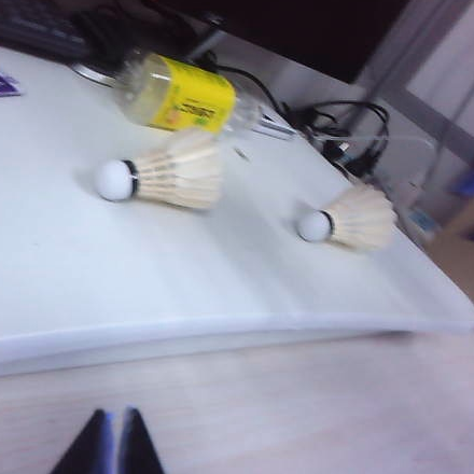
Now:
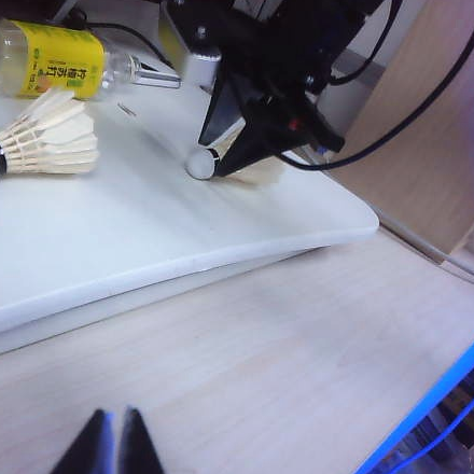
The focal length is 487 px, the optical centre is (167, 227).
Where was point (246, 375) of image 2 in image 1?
[319, 446]
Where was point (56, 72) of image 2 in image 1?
[188, 109]
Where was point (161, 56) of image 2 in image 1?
[276, 107]
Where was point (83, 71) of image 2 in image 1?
[212, 112]
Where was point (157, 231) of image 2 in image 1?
[260, 280]
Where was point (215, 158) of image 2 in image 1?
[328, 223]
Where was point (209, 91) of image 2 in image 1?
[319, 149]
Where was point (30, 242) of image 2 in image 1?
[147, 266]
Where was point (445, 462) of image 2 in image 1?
out of view
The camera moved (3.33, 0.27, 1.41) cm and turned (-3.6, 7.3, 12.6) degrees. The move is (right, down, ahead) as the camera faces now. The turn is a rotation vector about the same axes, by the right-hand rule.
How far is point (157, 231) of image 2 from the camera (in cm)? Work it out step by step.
In image 1: (260, 280)
Lens distortion: small
Corrected for the turn = (260, 280) rotated by (3.6, -7.3, -12.6) degrees = (203, 234)
Shift in x = 203 − 157 = 46 px
Pixels from centre = 203 − 167 = 36 px
Depth = (focal length × move right − pixels from centre × move ahead) ÷ shift = (487 × 3.33 − 36 × 1.41) ÷ 46 = (1621.71 − 50.76) ÷ 46 = 1570.95 ÷ 46 = 34.2 cm
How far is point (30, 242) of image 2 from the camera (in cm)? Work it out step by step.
In image 1: (147, 266)
Lens distortion: small
Corrected for the turn = (147, 266) rotated by (3.6, -7.3, -12.6) degrees = (91, 246)
Shift in x = 91 − 30 = 61 px
Pixels from centre = 91 − 167 = -76 px
Depth = (focal length × move right − pixels from centre × move ahead) ÷ shift = (487 × 3.33 − (-76) × 1.41) ÷ 61 = (1621.71 − (-107.16)) ÷ 61 = 1728.87 ÷ 61 = 28.3 cm
